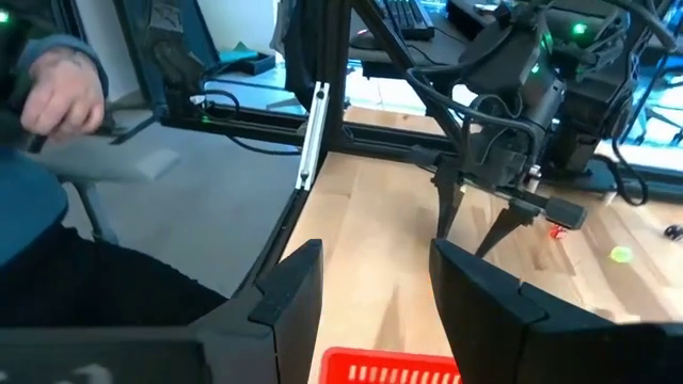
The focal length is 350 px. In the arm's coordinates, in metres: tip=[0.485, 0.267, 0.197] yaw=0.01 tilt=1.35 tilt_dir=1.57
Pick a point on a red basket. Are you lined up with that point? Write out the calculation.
Red basket: pixel (352, 366)
Going straight down, the gripper lands: below the picture
Gap right in the picture ≈ -0.005 m
Gap up in the picture ≈ 0.048 m
Picture right, in the arm's axes = (cos(yaw), sin(yaw)) = (cos(0.01), sin(0.01)) = (1.000, 0.010)
Picture up, in the arm's axes = (-sin(yaw), cos(yaw)) = (-0.010, 1.000)
Move = gap right × picture right + gap up × picture up = -0.005 × (1.000, 0.010) + 0.048 × (-0.010, 1.000) = (-0.005, 0.048) m
Goal = tip + move = (0.485, 0.267) + (-0.005, 0.048) = (0.480, 0.315) m
Distance to move = √((-0.005)² + 0.048²) = 0.048 m
Lined up (within 0.02 m)? 0.048 ≥ 0.02, so no
